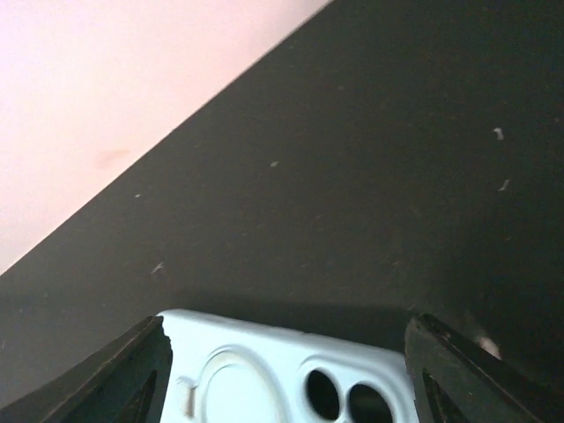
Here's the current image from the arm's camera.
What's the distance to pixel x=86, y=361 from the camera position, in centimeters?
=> 6.6
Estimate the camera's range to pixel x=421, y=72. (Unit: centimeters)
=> 12.0
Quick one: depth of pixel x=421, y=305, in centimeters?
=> 11.1
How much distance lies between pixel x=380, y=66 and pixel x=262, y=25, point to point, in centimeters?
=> 6.6
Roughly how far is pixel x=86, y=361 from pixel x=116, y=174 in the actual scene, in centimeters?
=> 24.5
